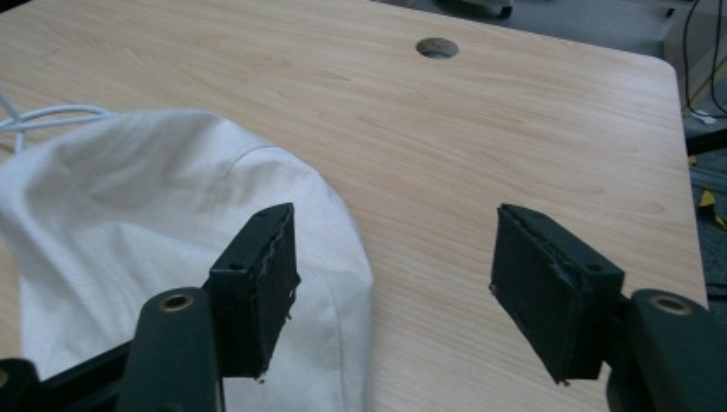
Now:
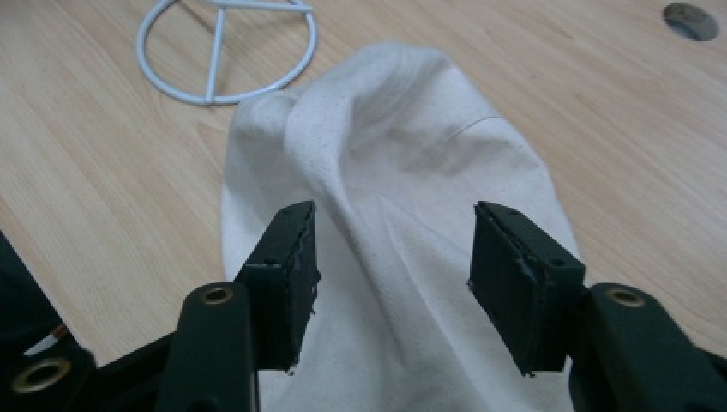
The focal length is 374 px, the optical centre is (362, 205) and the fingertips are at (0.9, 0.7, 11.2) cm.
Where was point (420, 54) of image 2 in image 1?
[165, 111]
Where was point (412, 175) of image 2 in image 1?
[207, 215]
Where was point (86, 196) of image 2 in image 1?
out of view
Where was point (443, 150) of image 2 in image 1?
[224, 184]
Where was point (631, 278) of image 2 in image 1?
[426, 240]
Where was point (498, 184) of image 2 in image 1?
[283, 197]
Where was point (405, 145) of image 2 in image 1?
[189, 189]
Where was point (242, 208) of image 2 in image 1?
[40, 292]
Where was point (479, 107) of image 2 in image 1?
[248, 142]
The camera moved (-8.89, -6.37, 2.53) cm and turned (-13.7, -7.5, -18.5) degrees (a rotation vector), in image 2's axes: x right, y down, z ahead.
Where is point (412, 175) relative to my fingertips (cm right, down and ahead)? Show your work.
In image 1: (207, 215)
Lens distortion: small
With the camera's turn undone = (207, 215) rotated by (13.7, 7.5, 18.5) degrees = (276, 85)
Parallax in x = 276 - 412 = -136 px
Pixels from centre = 276 - 362 = -86 px
Depth = (focal length × move right - pixels from centre × move ahead) / parallax = (374 × (-8.89) - (-86) × 2.53) / (-136) = (-3324.86 - (-217.58)) / (-136) = -3107.28 / (-136) = 22.8 cm
Right of the camera = (x - centre x) × depth / focal length = (412 - 362) × 22.8 / 374 = 3.0 cm
Down from the camera = (y - centre y) × depth / focal length = (175 - 205) × 22.8 / 374 = -1.8 cm
Offset = (right, down, depth) - fingertips = (3.0, -1.8, 22.8) - (0.9, 0.7, 11.2) = (2.1, -2.5, 11.6) cm
Between the fingers? no
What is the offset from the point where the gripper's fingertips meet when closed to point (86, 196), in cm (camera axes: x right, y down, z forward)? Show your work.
In image 1: out of view, so can't triangulate
Estimated depth ≈ 23.2 cm
Right of the camera ≈ -17.3 cm
Down from the camera ≈ -0.6 cm
Offset = (right, down, depth) - fingertips = (-17.3, -0.6, 23.2) - (0.9, 0.7, 11.2) = (-18.2, -1.3, 12.0) cm
Between the fingers? no
